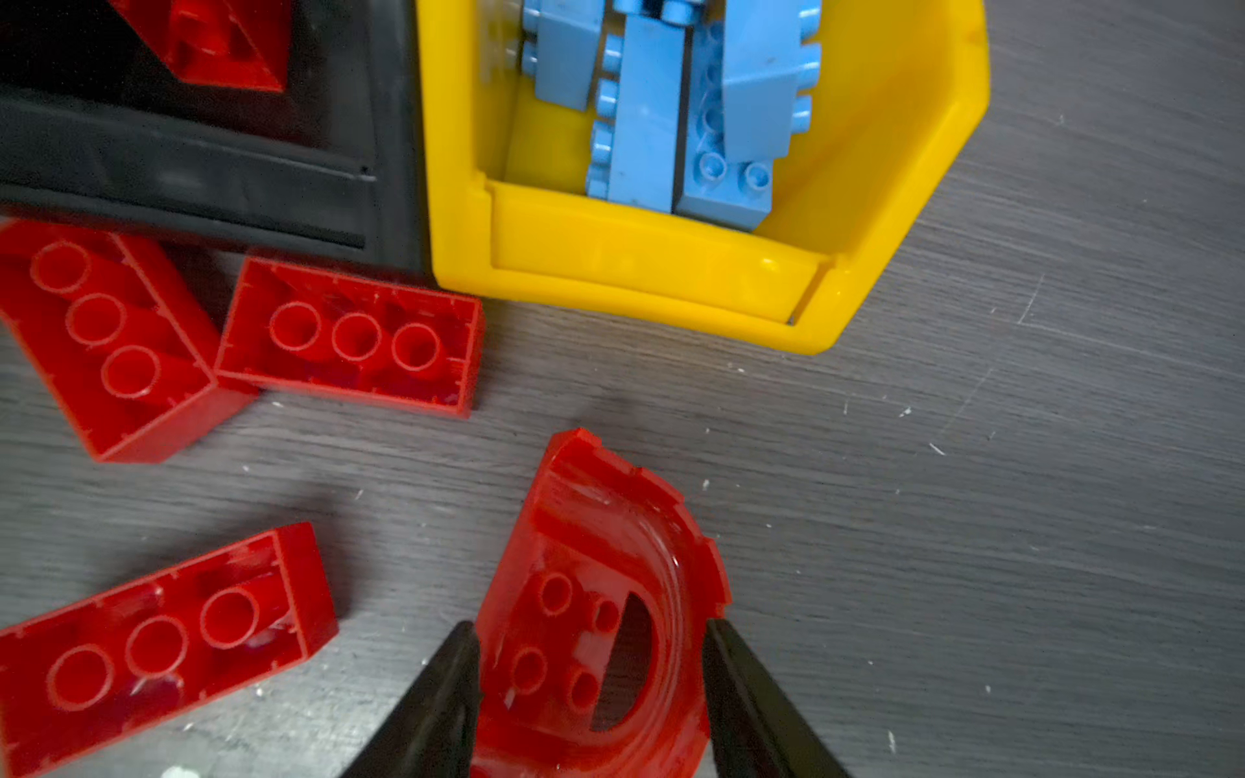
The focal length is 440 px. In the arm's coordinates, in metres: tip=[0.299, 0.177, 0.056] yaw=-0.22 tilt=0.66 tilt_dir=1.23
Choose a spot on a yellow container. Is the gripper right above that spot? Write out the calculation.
Yellow container: at (640, 270)
Where the gripper would land: (587, 624)
Offset right in the picture ≈ 0.014 m
Offset up in the picture ≈ 0.084 m
Picture right, in the arm's axes = (cos(yaw), sin(yaw)) = (cos(-0.22), sin(-0.22)) = (0.976, -0.218)
Picture up, in the arm's axes = (-sin(yaw), cos(yaw)) = (0.218, 0.976)
Move = offset right * picture right + offset up * picture up = 0.014 * (0.976, -0.218) + 0.084 * (0.218, 0.976) = (0.032, 0.079) m
Goal = tip + move = (0.299, 0.177) + (0.032, 0.079) = (0.331, 0.256) m
Length of the move = sqrt(0.032^2 + 0.079^2) = 0.085 m
Lined up (within 0.02 m)? 0.085 >= 0.02, so no
